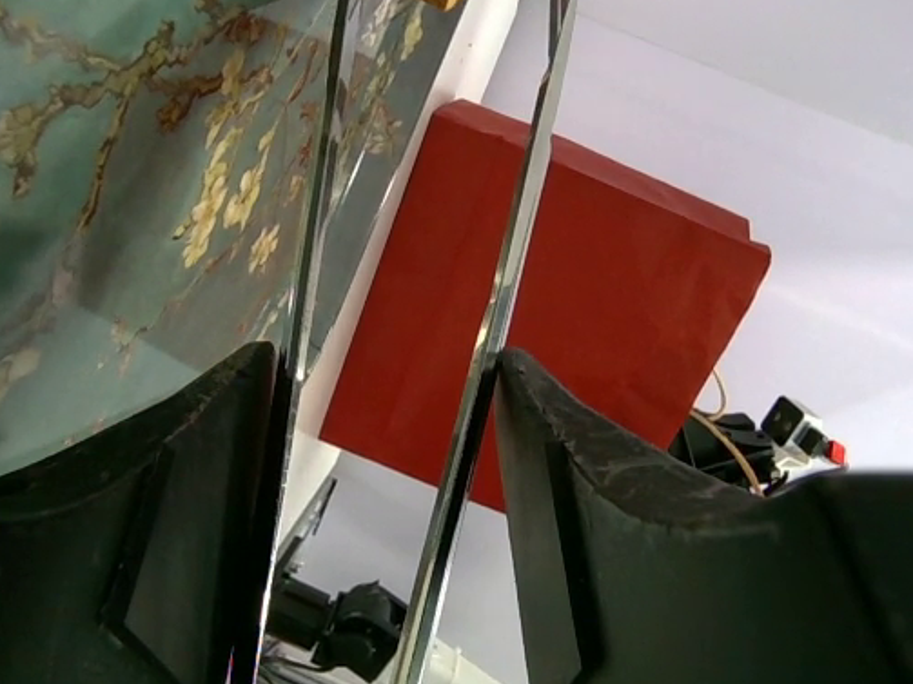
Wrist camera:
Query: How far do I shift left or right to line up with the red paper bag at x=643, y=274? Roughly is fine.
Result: 17 cm to the right
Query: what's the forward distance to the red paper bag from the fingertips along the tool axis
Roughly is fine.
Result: 24 cm
